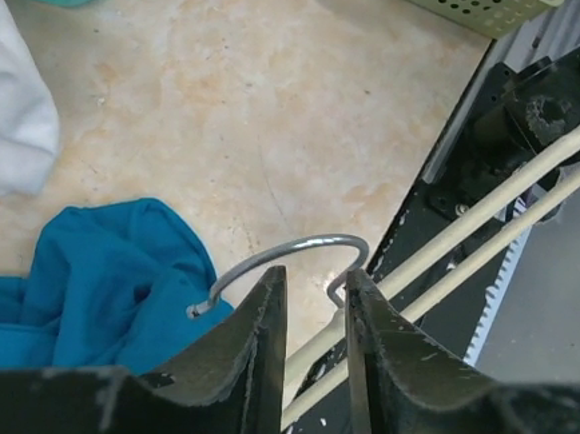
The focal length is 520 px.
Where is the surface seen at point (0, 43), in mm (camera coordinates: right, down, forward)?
(-151, -91, 278)

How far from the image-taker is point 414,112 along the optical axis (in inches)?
20.64

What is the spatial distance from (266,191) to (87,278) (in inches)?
6.87

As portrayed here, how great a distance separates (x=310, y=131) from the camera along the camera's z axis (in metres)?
0.48

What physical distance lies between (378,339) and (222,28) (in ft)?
1.44

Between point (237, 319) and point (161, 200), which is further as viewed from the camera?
point (161, 200)

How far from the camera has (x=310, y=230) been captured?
461 millimetres

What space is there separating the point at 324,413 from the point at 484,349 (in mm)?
168

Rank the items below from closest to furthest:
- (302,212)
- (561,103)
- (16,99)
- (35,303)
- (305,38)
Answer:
1. (16,99)
2. (35,303)
3. (561,103)
4. (302,212)
5. (305,38)

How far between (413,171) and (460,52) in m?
0.16

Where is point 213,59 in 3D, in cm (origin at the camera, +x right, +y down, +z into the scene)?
(-6.8, -14.1, 47.0)

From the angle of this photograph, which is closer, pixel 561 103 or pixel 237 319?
pixel 237 319

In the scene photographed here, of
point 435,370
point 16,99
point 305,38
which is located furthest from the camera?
point 305,38

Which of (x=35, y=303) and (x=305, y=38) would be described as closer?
(x=35, y=303)

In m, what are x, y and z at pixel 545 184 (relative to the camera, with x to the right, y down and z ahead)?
(0.258, -0.032, 0.512)

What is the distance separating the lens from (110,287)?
0.34 metres

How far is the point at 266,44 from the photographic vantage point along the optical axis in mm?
490

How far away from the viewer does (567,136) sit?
20.6 centimetres

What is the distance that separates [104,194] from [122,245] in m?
0.07

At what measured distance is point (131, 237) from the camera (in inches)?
15.45

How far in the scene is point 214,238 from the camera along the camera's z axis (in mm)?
433

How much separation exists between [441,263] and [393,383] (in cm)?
43.4

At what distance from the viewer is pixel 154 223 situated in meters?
0.41
